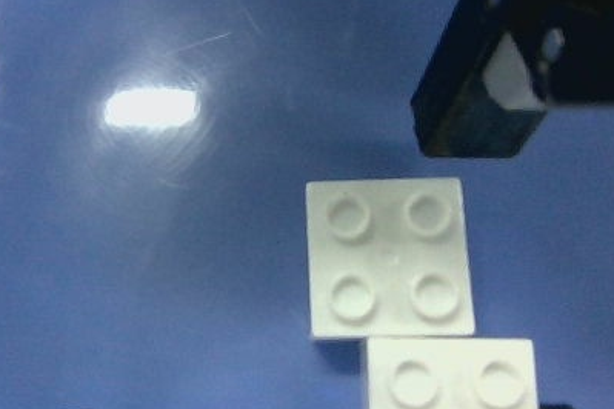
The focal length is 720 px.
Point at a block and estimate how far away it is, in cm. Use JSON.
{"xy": [387, 245], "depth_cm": 14.6}
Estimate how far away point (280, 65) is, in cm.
18.0
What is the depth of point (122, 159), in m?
0.176
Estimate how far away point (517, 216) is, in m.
0.166
